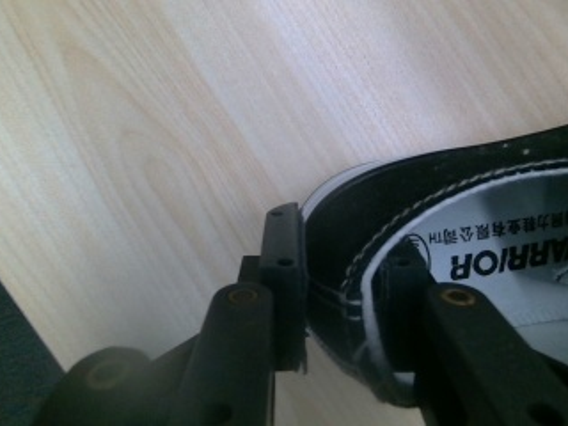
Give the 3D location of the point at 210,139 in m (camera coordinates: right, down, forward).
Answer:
(-0.028, -0.028, 0.145)

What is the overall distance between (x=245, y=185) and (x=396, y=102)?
65mm

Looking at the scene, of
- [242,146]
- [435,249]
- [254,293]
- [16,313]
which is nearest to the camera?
[254,293]

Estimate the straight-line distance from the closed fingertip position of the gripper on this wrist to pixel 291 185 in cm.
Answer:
4.0

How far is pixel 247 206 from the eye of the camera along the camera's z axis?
14.7 centimetres

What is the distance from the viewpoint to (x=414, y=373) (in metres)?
0.078

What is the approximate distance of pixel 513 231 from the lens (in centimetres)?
12.5

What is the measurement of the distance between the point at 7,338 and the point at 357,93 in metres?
0.253

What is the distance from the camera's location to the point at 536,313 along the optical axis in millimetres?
126

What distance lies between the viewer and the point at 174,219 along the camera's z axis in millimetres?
147

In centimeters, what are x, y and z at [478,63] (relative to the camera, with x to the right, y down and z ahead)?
(7.3, -5.7, 14.3)

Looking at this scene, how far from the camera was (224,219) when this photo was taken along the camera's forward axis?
147 millimetres

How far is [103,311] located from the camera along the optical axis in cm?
15.0

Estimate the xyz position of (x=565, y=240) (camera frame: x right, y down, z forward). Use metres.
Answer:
(0.093, 0.009, 0.125)

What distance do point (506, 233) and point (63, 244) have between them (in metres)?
0.160

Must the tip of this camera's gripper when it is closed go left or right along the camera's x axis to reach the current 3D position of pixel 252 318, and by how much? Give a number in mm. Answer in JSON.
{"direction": "left", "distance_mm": 17}

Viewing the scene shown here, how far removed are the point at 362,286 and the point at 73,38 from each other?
139 millimetres

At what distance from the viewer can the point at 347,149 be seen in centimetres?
14.6

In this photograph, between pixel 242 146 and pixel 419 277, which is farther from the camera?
pixel 242 146

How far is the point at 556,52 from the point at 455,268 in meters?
0.094

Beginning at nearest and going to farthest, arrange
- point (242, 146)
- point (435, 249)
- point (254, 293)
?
point (254, 293) < point (435, 249) < point (242, 146)

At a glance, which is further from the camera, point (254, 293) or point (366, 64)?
point (366, 64)

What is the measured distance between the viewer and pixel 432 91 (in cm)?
14.4

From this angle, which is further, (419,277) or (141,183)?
(141,183)

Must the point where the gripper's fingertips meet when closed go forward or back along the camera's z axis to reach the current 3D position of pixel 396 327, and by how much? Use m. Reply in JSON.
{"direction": "back", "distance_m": 0.033}

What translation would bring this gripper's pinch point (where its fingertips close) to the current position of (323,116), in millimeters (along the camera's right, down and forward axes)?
(4, -45, 33)

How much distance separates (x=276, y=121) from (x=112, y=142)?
62 millimetres
